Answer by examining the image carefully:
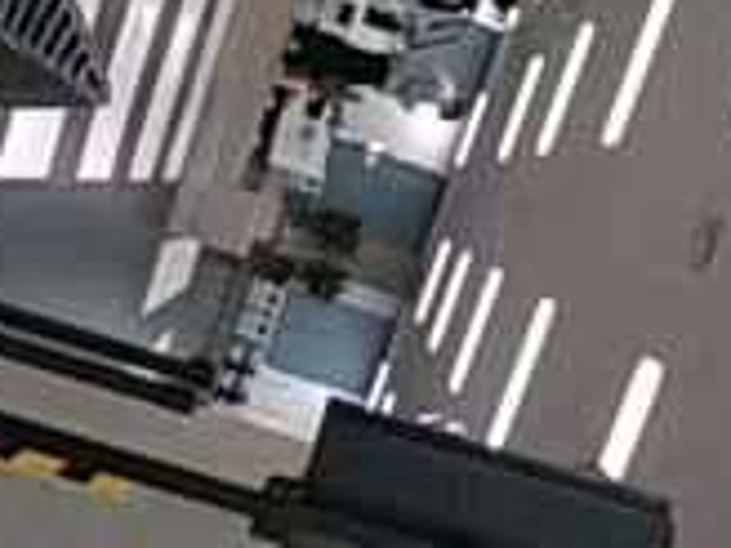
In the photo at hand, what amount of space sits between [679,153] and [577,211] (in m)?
1.83

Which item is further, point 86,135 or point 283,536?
point 86,135

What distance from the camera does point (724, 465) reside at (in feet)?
11.12

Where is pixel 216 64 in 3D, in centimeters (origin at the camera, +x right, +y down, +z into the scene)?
(-92.2, -130.9, 635.6)

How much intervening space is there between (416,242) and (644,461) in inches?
265.14

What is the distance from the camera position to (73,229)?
4.33m

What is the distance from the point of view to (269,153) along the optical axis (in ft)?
30.44

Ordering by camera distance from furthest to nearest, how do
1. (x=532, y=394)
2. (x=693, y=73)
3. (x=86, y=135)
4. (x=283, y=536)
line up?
(x=532, y=394) > (x=693, y=73) > (x=86, y=135) > (x=283, y=536)

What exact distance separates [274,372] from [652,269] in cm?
672.5

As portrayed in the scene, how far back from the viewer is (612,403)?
187.25 inches

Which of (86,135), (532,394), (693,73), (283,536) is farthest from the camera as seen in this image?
(532,394)

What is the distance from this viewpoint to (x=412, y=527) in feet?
5.54

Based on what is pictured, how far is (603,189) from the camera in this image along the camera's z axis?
21.160 feet

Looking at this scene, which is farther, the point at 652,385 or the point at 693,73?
the point at 693,73

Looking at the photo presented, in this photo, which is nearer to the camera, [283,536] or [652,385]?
[283,536]

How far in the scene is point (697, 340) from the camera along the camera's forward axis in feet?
13.26

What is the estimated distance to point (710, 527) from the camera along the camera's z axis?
3.32 metres

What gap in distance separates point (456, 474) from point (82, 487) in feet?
3.57

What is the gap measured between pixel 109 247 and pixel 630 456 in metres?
2.82

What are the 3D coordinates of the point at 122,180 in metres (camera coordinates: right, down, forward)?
(-1.185, -0.450, 4.960)

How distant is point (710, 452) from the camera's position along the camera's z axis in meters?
3.53

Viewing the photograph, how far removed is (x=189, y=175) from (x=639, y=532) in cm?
533.9

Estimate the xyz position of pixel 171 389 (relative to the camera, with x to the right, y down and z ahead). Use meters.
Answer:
(-0.474, 0.292, 2.424)
